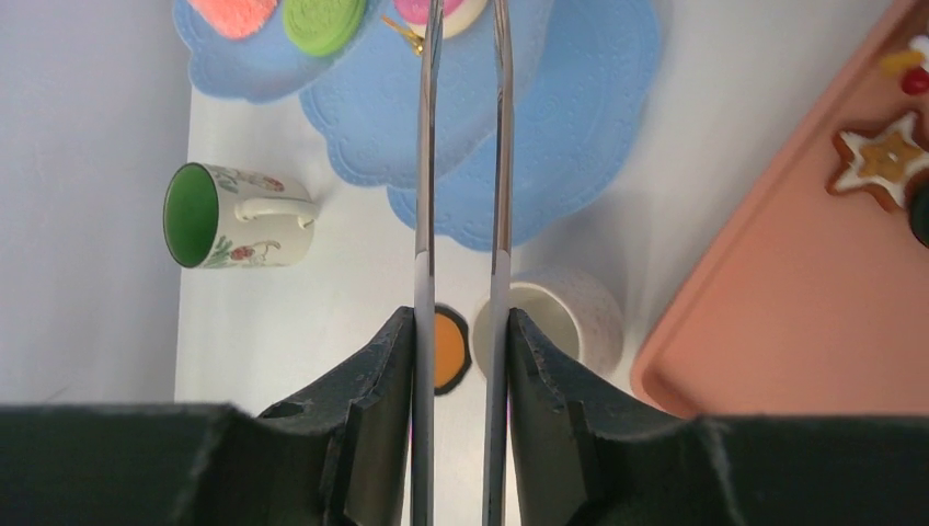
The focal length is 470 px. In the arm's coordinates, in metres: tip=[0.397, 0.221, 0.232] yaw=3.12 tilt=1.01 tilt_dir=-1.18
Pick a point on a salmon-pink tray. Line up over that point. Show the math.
Salmon-pink tray: at (791, 331)
Spot straight below the gripper: (634, 283)
Offset right in the picture ≈ 0.094 m
Offset up in the picture ≈ -0.025 m
Picture right, in the arm's axes = (cos(yaw), sin(yaw)) = (cos(3.12), sin(3.12)) = (-1.000, 0.022)
Picture up, in the arm's axes = (-sin(yaw), cos(yaw)) = (-0.022, -1.000)
Move = offset right × picture right + offset up × picture up = 0.094 × (-1.000, 0.022) + (-0.025) × (-0.022, -1.000) = (-0.093, 0.027) m
Goal = tip + move = (0.397, 0.221) + (-0.093, 0.027) = (0.304, 0.248) m
Distance to move = √((-0.093)² + 0.027²) = 0.097 m
Lined up before the move (within 0.02 m)? 0.097 ≥ 0.02, so no
